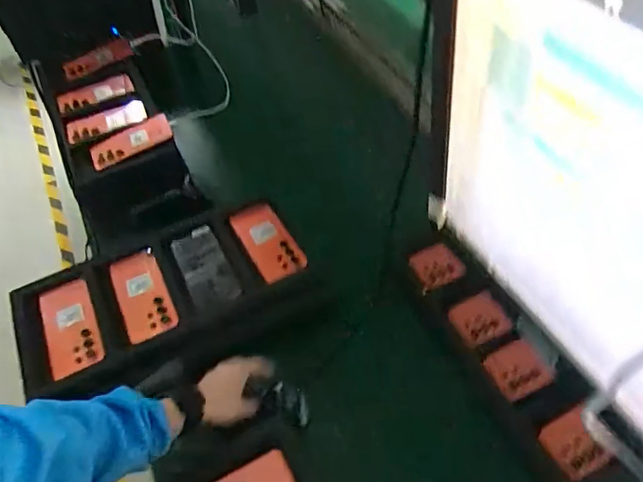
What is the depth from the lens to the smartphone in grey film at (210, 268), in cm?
87.0
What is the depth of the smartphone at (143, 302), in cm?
82.0
